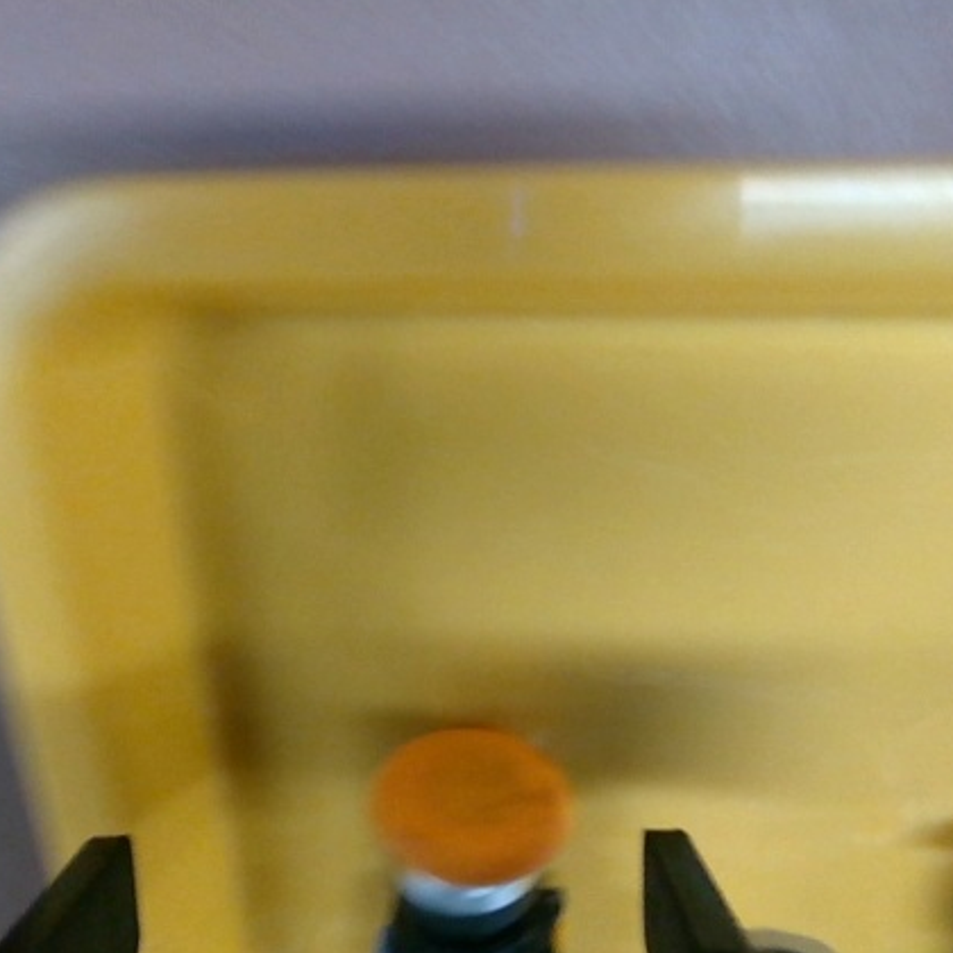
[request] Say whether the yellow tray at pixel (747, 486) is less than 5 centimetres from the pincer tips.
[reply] No.
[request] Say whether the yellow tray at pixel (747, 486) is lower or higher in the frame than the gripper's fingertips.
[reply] Higher.
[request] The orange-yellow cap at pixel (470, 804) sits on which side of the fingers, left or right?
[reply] Right.
